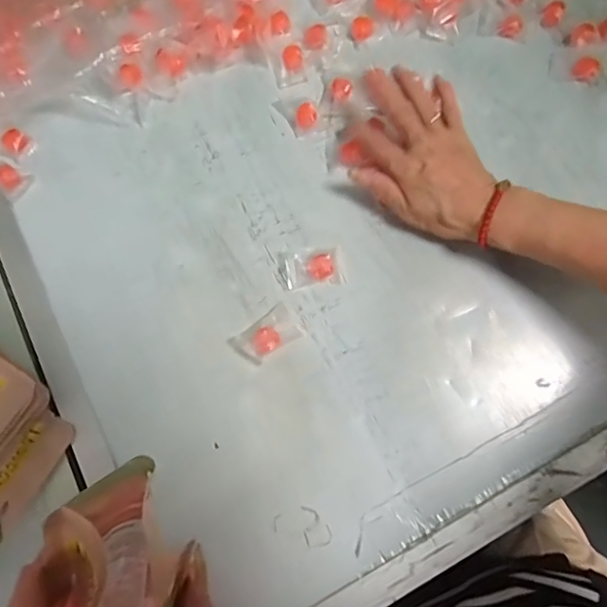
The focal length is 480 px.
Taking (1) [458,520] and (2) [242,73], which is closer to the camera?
(1) [458,520]

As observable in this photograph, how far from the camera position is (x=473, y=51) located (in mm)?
446

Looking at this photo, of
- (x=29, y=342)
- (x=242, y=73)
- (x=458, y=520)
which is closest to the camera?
(x=458, y=520)

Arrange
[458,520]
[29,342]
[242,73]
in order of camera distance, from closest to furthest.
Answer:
[458,520]
[29,342]
[242,73]

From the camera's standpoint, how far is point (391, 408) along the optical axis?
388 millimetres

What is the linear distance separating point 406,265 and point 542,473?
0.624 feet

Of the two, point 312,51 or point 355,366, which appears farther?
point 312,51

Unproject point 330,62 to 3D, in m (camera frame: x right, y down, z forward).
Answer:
(0.026, -0.233, 0.447)

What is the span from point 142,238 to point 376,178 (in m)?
0.209

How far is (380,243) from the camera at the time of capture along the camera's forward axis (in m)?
0.411

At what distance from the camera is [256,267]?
413 mm

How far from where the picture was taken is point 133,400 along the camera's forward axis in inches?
15.66

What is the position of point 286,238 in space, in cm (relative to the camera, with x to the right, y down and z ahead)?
(-1.5, -5.7, 41.8)

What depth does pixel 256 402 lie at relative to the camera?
1.290 ft

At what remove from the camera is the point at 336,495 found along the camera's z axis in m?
0.377

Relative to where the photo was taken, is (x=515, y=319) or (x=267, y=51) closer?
(x=515, y=319)

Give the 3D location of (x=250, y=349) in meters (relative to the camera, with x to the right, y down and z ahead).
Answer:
(-0.042, 0.036, 0.387)

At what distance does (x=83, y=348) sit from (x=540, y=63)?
49.4cm

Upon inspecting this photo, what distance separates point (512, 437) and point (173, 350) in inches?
11.06

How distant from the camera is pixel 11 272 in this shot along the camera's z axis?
0.423 metres

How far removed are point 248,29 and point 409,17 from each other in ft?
0.519

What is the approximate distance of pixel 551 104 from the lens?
1.427 ft

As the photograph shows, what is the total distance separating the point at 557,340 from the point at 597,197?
0.136m
